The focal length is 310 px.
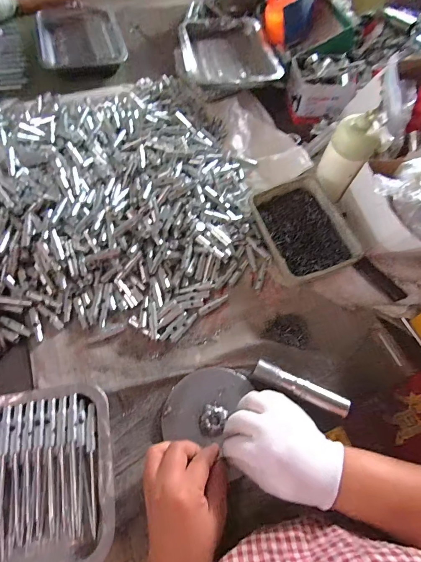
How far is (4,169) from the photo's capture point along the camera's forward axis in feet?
1.615

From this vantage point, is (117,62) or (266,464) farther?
(117,62)

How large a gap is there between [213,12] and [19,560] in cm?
117.1

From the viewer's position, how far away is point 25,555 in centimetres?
31.4

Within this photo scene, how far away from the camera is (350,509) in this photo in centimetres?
29.5

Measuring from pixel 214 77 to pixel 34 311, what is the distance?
57.0cm

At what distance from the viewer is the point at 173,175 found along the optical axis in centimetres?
50.4

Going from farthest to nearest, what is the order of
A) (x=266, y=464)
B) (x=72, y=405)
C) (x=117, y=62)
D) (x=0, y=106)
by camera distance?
(x=117, y=62) → (x=0, y=106) → (x=72, y=405) → (x=266, y=464)

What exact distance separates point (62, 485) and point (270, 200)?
487 mm

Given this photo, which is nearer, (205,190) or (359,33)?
(205,190)

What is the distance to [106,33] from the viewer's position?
2.444ft

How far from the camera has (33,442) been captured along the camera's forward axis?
0.347 meters

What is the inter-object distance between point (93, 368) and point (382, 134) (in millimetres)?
542

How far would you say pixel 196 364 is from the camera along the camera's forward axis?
1.373 feet

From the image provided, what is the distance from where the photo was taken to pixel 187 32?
2.214 feet

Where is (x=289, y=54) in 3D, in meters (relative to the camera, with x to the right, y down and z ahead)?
(0.175, -0.501, 0.681)

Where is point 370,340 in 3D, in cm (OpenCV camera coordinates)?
(23.3, 8.7, 44.9)

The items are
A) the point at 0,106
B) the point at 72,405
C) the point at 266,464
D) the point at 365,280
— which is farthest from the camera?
the point at 0,106

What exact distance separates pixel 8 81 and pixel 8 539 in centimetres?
81.0

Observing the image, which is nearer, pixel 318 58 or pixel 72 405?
pixel 72 405

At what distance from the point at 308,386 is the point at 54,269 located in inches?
15.19

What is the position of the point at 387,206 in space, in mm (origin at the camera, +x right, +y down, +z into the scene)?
(257, -108, 448)

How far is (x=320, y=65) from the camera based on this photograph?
649mm
